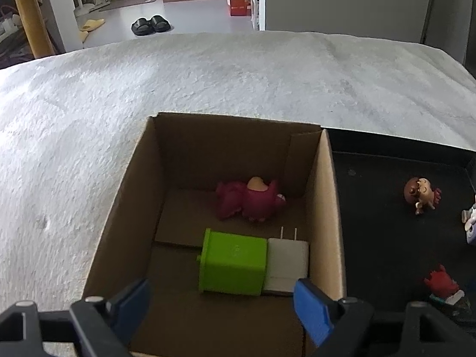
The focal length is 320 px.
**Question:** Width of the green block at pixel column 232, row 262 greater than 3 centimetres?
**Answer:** yes

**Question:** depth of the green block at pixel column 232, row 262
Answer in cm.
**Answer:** ~23.9 centimetres

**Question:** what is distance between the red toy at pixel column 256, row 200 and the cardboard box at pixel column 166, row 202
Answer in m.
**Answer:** ~0.097 metres

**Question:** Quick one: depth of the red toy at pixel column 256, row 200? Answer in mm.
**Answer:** ~293 millimetres

